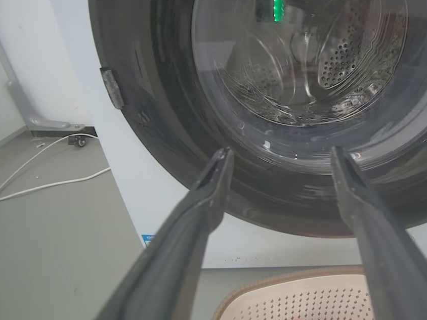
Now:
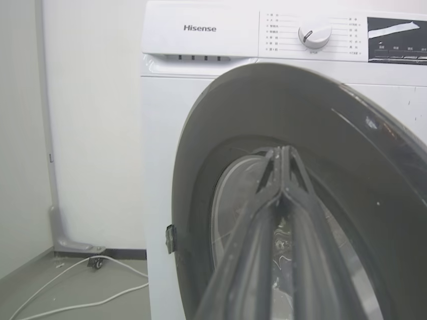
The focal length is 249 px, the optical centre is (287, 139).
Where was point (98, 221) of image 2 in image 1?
[68, 97]
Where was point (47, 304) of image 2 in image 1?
[30, 181]
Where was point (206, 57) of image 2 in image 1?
out of view
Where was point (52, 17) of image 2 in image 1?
out of view
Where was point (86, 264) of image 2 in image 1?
[67, 142]
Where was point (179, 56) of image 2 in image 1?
out of view
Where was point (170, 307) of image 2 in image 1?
[139, 178]
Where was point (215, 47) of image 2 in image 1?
out of view
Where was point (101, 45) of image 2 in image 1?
out of view
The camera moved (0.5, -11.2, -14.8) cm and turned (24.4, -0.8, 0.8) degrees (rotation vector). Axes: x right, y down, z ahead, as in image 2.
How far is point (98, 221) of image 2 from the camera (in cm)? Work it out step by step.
Match in image 1: (68, 97)
Lens distortion: too large to triangulate
Depth by eye ≈ 105.0 cm
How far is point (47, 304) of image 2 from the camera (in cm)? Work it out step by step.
Match in image 1: (30, 181)
Lens distortion: too large to triangulate
Depth by eye ≈ 81.3 cm
